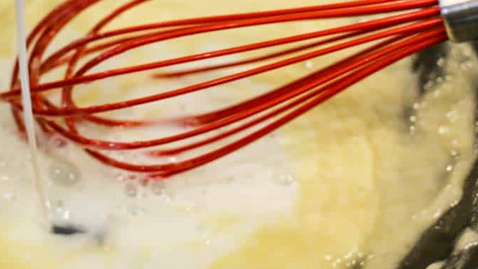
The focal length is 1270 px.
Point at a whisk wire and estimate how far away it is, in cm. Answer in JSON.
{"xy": [239, 116], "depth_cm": 39.1}
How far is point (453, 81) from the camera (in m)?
0.437
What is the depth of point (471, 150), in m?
0.418
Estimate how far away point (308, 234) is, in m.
0.393
